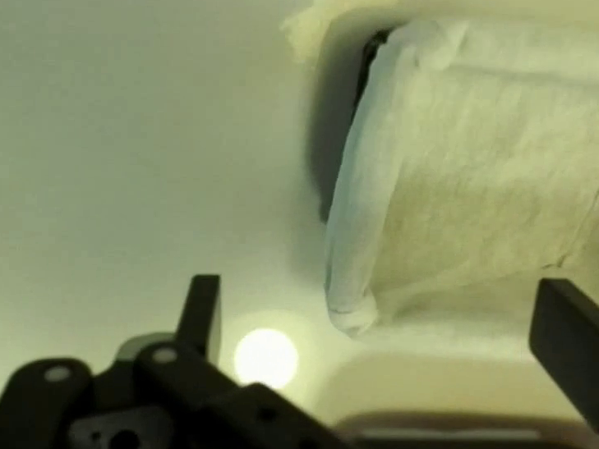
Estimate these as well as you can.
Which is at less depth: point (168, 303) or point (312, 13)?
point (312, 13)
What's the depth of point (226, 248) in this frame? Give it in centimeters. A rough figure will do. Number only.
35
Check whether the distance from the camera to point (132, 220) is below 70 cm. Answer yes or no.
yes
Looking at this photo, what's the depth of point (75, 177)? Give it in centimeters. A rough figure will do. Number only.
33
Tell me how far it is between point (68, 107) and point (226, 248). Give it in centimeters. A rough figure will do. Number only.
12
